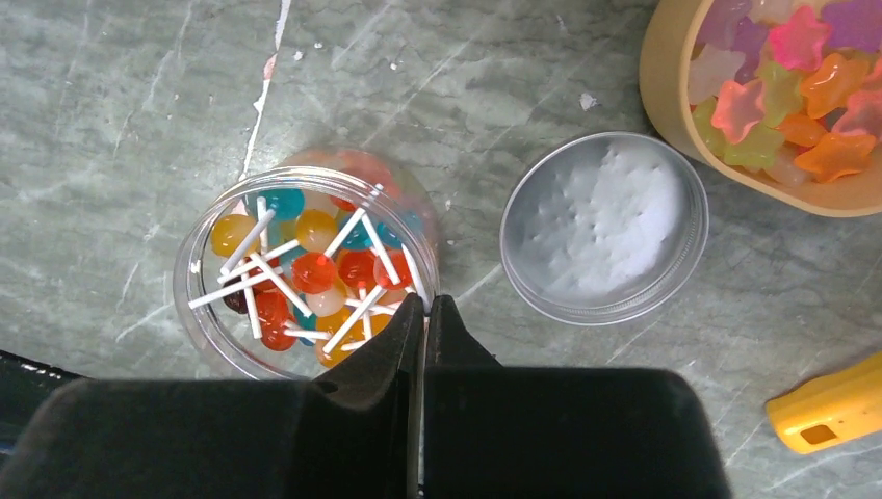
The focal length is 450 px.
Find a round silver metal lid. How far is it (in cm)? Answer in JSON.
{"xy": [604, 217], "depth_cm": 19.4}
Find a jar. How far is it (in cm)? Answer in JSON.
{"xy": [347, 179], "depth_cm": 14.0}
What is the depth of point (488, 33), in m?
0.166
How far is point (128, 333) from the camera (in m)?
0.221
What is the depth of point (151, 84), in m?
0.174
